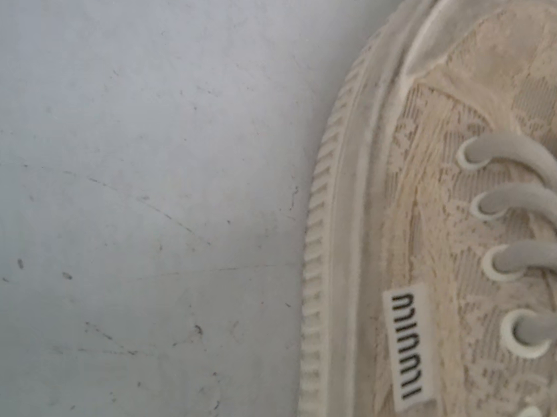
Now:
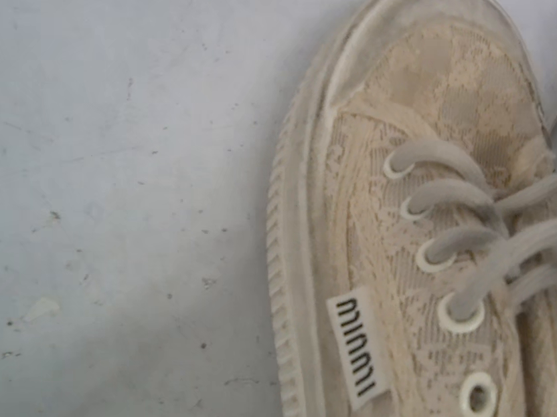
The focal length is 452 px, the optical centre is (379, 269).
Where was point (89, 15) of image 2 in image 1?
[268, 112]
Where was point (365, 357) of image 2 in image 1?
moved
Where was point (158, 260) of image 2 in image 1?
[290, 402]
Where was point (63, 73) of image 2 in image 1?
[232, 174]
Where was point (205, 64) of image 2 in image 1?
hidden
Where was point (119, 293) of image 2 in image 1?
out of view
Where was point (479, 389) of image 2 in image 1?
moved
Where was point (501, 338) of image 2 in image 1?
moved
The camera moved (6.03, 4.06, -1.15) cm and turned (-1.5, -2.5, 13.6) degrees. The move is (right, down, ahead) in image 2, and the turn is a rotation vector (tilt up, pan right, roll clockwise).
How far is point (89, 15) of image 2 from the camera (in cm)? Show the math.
Match in image 1: (268, 112)
Lens distortion: small, but non-square pixels can throw off triangulation
Estimated depth ≈ 15.4 cm
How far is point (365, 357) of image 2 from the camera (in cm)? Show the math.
Match in image 1: it moved, so can't triangulate
Estimated depth ≈ 9.6 cm
